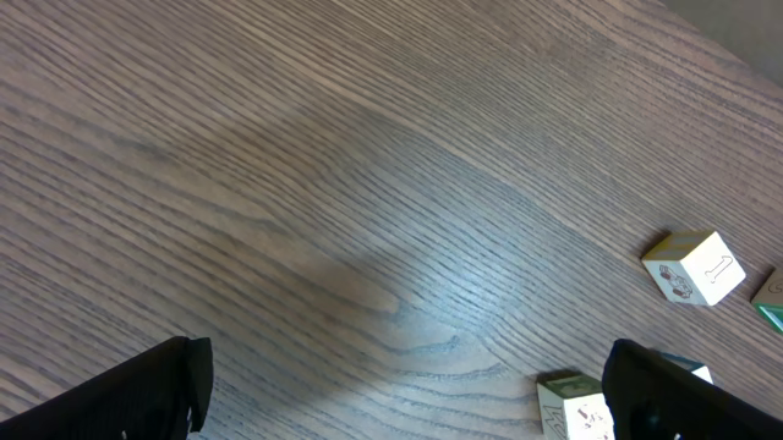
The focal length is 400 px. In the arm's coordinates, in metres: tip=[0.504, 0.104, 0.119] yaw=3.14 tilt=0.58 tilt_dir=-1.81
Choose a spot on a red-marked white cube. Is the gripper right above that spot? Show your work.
Red-marked white cube: at (693, 265)
Spot straight below the gripper: (357, 307)
Error right in the picture ≈ 0.177 m
Error up in the picture ≈ 0.023 m
Picture right, in the arm's axes = (cos(yaw), sin(yaw)) = (cos(3.14), sin(3.14)) = (-1.000, 0.002)
Picture up, in the arm's axes = (-sin(yaw), cos(yaw)) = (-0.002, -1.000)
Move = error right × picture right + error up × picture up = 0.177 × (-1.000, 0.002) + 0.023 × (-0.002, -1.000) = (-0.177, -0.023) m
Target = tip + move = (0.504, 0.104) + (-0.177, -0.023) = (0.327, 0.081) m
Distance to move = √((-0.177)² + (-0.023)²) = 0.178 m
Lined up (within 0.02 m)? 0.178 ≥ 0.02, so no
